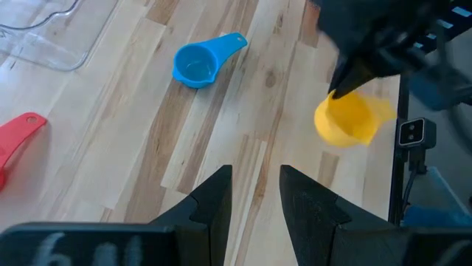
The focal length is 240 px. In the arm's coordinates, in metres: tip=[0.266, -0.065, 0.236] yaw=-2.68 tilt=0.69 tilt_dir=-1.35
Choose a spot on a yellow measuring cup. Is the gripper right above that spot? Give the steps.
Yellow measuring cup: pixel (351, 117)
Spot straight below the gripper: (212, 202)
Offset right in the picture ≈ 0.167 m
Offset up in the picture ≈ 0.103 m
Picture right, in the arm's axes = (cos(yaw), sin(yaw)) = (cos(-2.68), sin(-2.68)) = (-0.895, -0.445)
Picture up, in the arm's axes = (-sin(yaw), cos(yaw)) = (0.445, -0.895)
Move = offset right * picture right + offset up * picture up = 0.167 * (-0.895, -0.445) + 0.103 * (0.445, -0.895) = (-0.104, -0.167) m
New position = tip + move = (0.266, -0.065) + (-0.104, -0.167) = (0.162, -0.232) m
Length of the move = sqrt((-0.104)^2 + (-0.167)^2) = 0.197 m
Lined up (within 0.02 m)? 0.197 >= 0.02, so no
